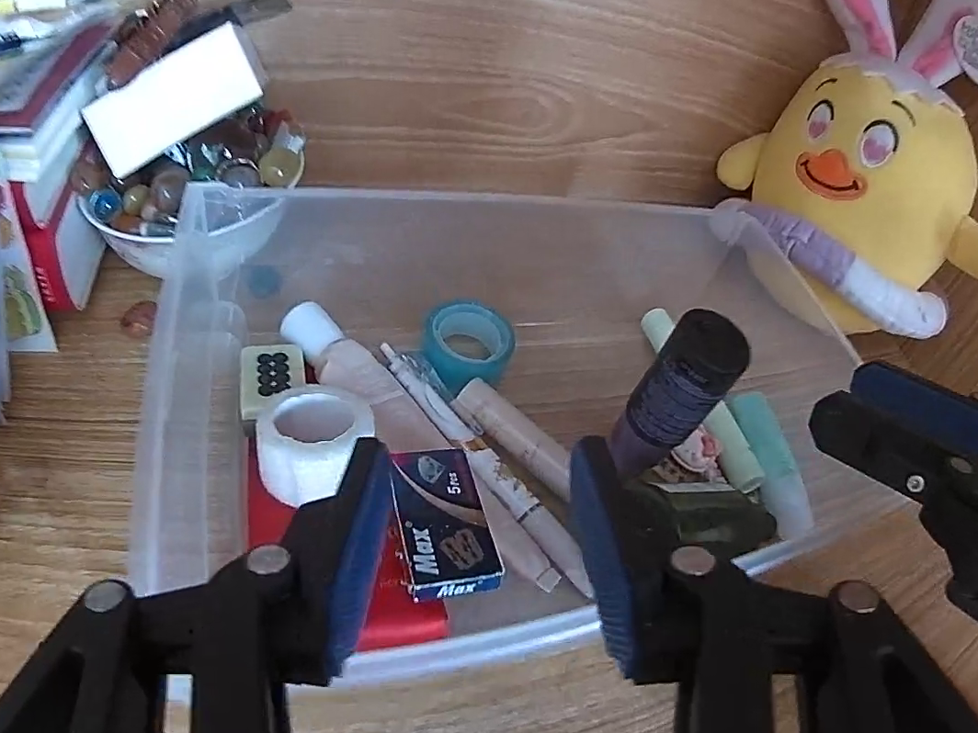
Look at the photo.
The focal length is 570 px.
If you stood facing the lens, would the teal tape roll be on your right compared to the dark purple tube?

yes

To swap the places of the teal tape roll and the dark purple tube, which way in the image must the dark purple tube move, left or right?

left

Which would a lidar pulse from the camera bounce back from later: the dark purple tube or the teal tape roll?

the teal tape roll

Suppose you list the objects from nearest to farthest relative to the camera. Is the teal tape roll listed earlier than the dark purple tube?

no

